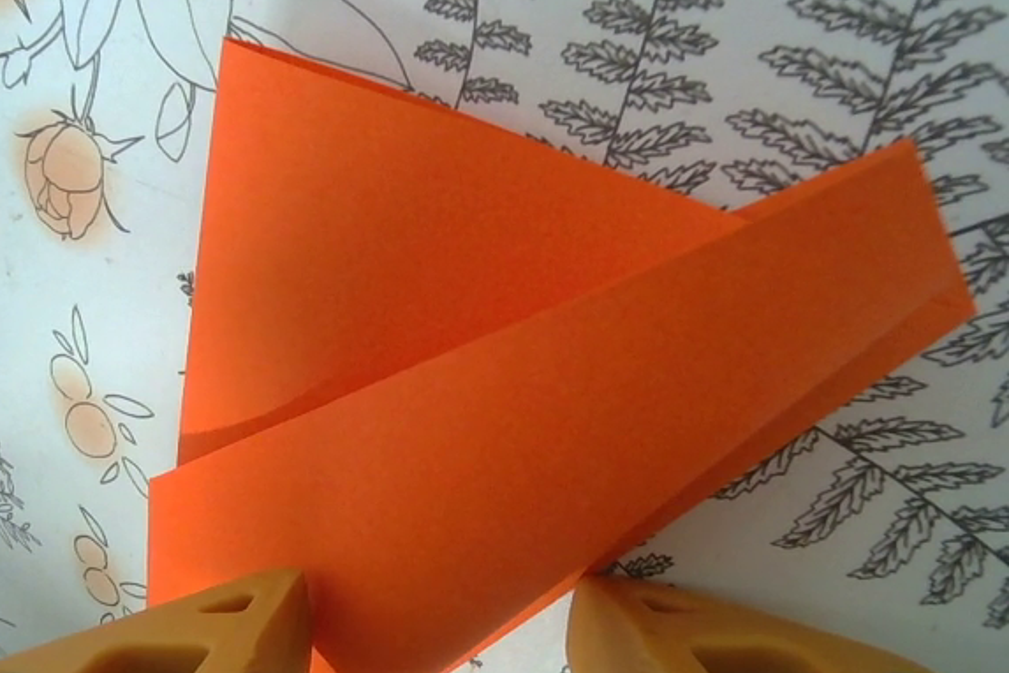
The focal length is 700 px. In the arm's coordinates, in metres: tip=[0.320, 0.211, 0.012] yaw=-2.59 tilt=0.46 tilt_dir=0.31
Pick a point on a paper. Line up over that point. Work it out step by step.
Paper: at (499, 421)
Going straight down, the gripper lands at: (451, 602)
Gap right in the image ≈ 0.008 m
Gap up in the image ≈ 0.029 m
Image right, in the arm's axes = (cos(yaw), sin(yaw)) = (cos(-2.59), sin(-2.59)) = (-0.852, -0.524)
Image up, in the arm's axes = (-sin(yaw), cos(yaw)) = (0.524, -0.852)
Move = gap right * image right + gap up * image up = 0.008 * (-0.852, -0.524) + 0.029 * (0.524, -0.852) = (0.008, -0.029) m
Target = tip + move = (0.320, 0.211) + (0.008, -0.029) = (0.328, 0.182) m
Distance to move = sqrt(0.008^2 + (-0.029)^2) = 0.030 m
Already lined up (within 0.02 m)? 0.030 >= 0.02, so no
